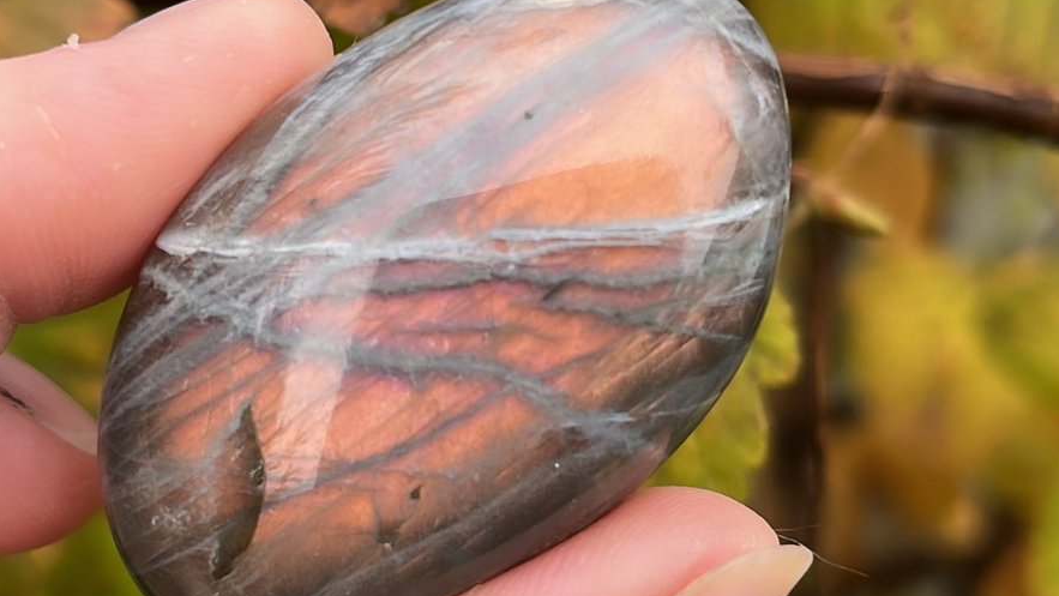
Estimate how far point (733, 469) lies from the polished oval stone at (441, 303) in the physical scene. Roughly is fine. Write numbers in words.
three centimetres
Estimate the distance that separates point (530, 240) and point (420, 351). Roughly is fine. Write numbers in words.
one centimetre
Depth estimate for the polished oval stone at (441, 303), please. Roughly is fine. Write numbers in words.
thirteen centimetres
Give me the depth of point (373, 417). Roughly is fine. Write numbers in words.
thirteen centimetres
